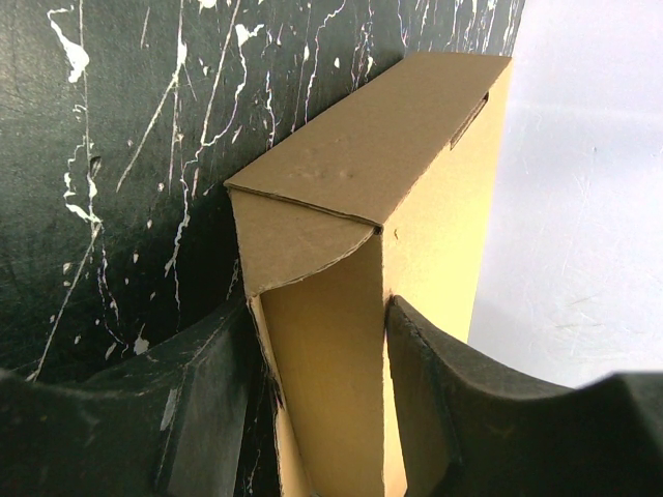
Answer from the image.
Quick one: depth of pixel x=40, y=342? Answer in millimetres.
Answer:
Approximately 98 mm.
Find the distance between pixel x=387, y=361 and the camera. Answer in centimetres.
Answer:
Approximately 13.9 cm.
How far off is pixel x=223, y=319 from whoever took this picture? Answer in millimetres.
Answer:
Approximately 112 mm.
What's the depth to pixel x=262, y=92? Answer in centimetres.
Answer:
Approximately 14.7 cm.
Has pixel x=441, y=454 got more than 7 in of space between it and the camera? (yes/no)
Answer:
No.
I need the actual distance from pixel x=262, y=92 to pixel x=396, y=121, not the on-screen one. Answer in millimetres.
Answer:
Approximately 56 mm.
